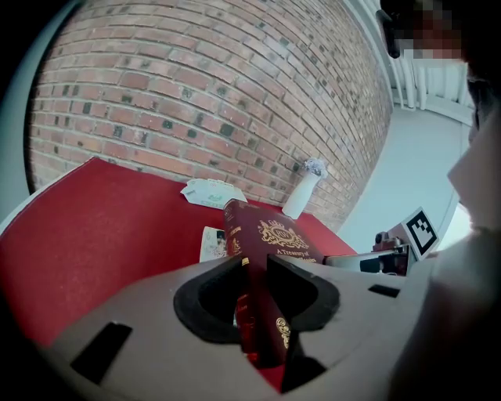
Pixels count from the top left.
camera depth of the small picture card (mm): 204
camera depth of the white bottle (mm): 536
